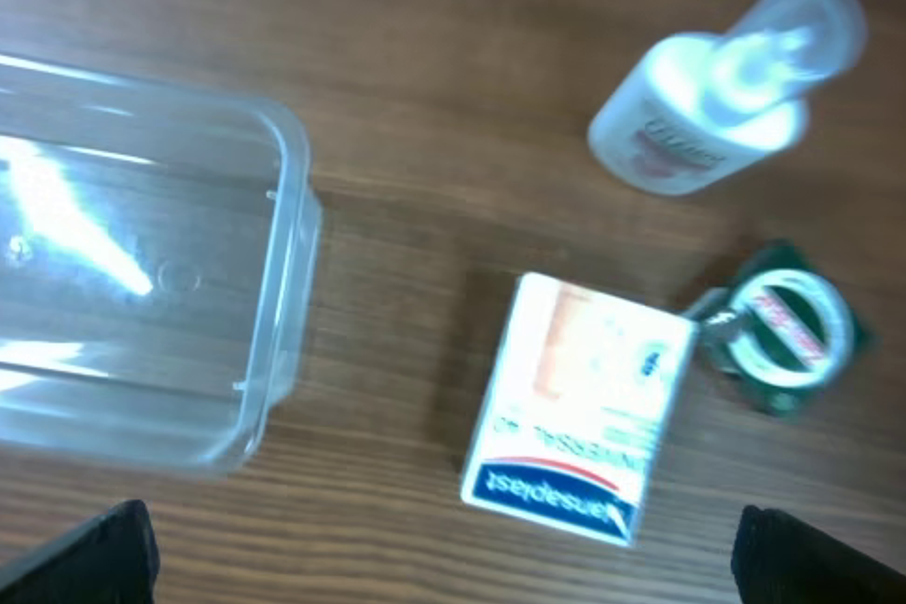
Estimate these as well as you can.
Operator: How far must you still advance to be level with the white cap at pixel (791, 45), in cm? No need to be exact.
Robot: 13 centimetres
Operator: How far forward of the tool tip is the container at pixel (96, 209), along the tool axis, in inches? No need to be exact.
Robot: 9 inches
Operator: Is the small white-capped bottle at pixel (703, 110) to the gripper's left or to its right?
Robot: Right
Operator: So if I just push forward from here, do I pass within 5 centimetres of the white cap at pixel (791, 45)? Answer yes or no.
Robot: No
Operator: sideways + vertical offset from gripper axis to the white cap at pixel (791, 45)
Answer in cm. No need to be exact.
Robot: Right by 10 centimetres / up by 7 centimetres
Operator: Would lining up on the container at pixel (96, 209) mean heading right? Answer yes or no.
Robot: No
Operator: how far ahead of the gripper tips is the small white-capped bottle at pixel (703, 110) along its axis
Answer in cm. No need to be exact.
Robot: 16 centimetres
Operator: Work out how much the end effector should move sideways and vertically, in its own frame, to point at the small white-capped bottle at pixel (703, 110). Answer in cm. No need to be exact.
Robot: Right by 9 centimetres / up by 5 centimetres
